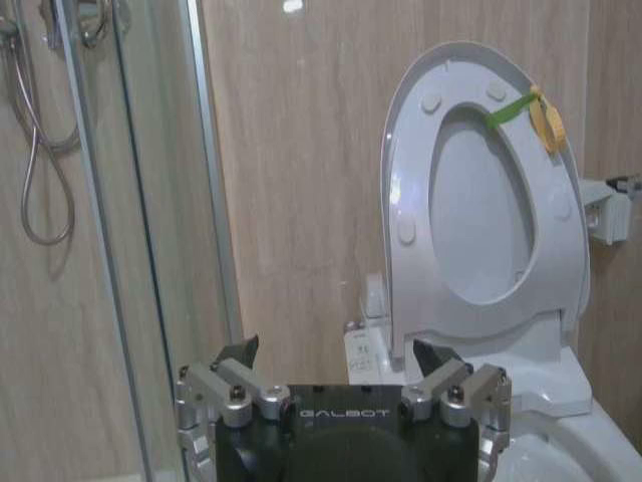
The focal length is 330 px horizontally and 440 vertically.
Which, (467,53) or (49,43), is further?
(49,43)

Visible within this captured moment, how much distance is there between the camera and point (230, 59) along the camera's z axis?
0.915 metres

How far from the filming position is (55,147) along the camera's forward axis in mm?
942

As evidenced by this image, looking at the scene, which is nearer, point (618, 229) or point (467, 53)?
point (467, 53)

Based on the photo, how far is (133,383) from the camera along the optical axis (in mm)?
578

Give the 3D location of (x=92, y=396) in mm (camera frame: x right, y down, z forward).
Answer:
(-741, 366, 1033)

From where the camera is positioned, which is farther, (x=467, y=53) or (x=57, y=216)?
(x=57, y=216)

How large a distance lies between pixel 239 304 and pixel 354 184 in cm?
45.2

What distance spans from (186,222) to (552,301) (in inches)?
33.31

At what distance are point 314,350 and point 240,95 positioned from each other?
614mm

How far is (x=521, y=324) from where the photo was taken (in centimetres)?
65.4

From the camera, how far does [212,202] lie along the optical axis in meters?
0.941

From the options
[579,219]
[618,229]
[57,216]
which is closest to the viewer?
[579,219]

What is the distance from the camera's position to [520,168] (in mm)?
632

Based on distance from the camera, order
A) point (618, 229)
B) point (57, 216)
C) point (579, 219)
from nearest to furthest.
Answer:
point (579, 219), point (618, 229), point (57, 216)

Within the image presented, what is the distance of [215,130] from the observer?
3.039 ft

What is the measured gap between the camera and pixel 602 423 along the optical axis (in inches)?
23.81

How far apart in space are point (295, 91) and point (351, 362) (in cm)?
57.8

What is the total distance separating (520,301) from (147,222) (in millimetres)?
743

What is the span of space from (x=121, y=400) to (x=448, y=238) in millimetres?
1041

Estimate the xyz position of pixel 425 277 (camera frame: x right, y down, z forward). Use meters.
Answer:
(0.195, 0.049, 0.624)

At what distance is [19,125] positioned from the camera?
93.0cm

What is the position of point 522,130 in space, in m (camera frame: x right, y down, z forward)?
(0.390, -0.168, 0.636)
